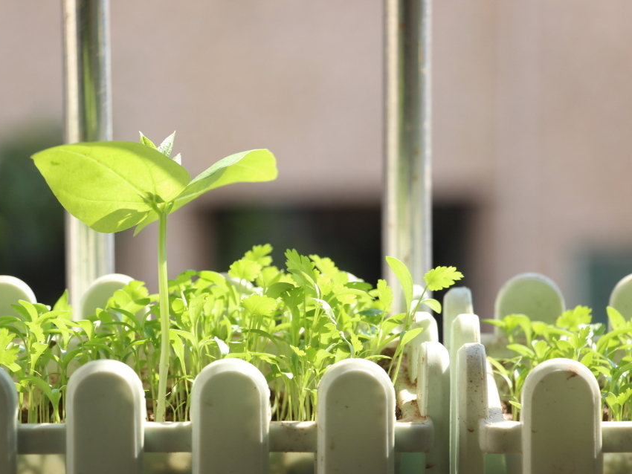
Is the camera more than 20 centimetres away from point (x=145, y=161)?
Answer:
Yep
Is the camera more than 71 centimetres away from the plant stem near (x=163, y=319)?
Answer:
Nope
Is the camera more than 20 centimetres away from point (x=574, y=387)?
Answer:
Yep
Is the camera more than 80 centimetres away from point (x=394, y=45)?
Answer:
Nope
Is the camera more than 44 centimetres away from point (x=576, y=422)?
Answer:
Nope
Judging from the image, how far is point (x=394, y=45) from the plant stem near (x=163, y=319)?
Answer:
19.2 centimetres
